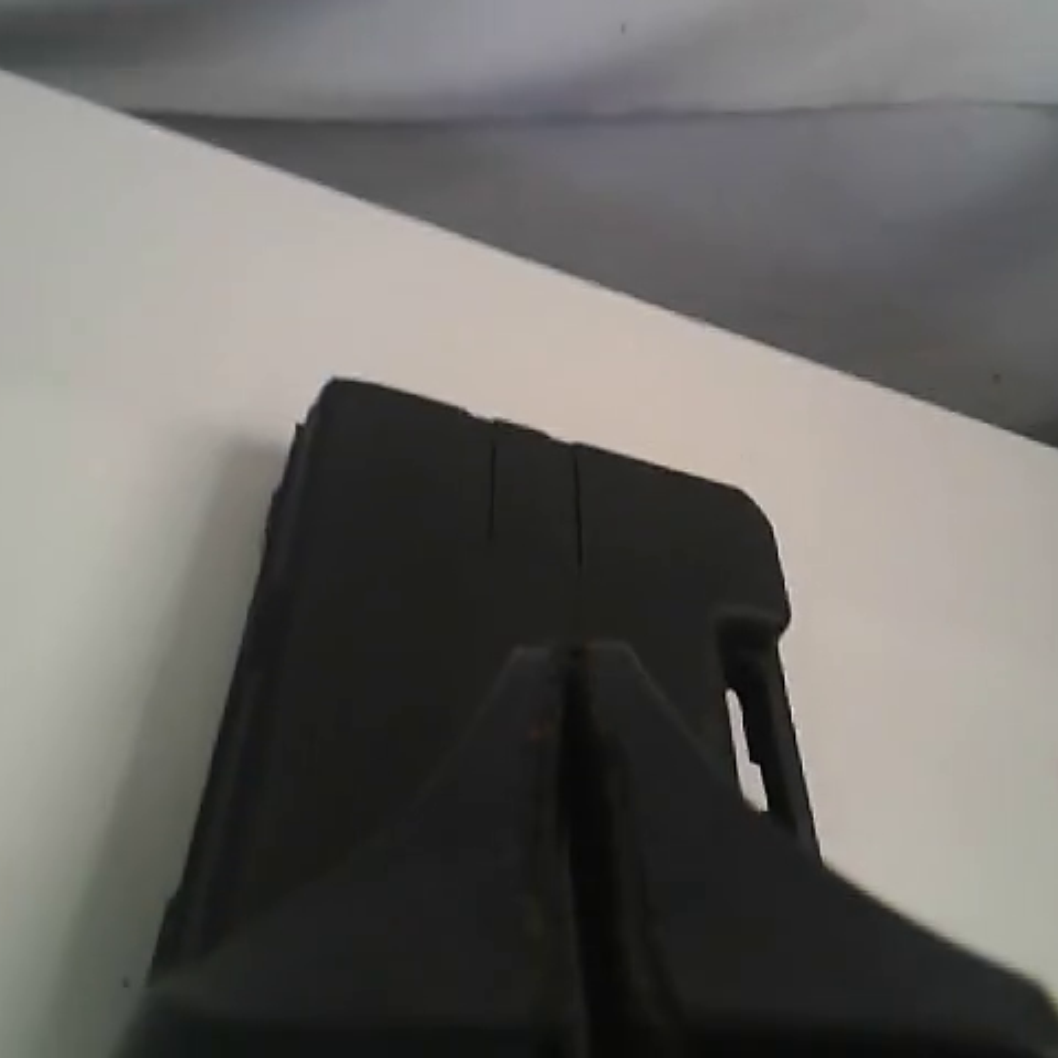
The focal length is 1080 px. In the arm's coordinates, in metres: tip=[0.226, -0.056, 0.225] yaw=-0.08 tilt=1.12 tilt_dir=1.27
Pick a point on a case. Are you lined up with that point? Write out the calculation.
Case: at (452, 576)
Going straight down, the gripper lands: below the image
Error right in the image ~ 0.047 m
Error up in the image ~ 0.172 m
Image right, in the arm's axes = (cos(yaw), sin(yaw)) = (cos(-0.08), sin(-0.08)) = (0.997, -0.080)
Image up, in the arm's axes = (-sin(yaw), cos(yaw)) = (0.080, 0.997)
Move = error right * image right + error up * image up = 0.047 * (0.997, -0.080) + 0.172 * (0.080, 0.997) = (0.061, 0.168) m
Target = tip + move = (0.226, -0.056) + (0.061, 0.168) = (0.287, 0.112) m
Length of the move = sqrt(0.061**2 + 0.168**2) = 0.179 m
Lined up (within 0.02 m)? 0.179 >= 0.02, so no
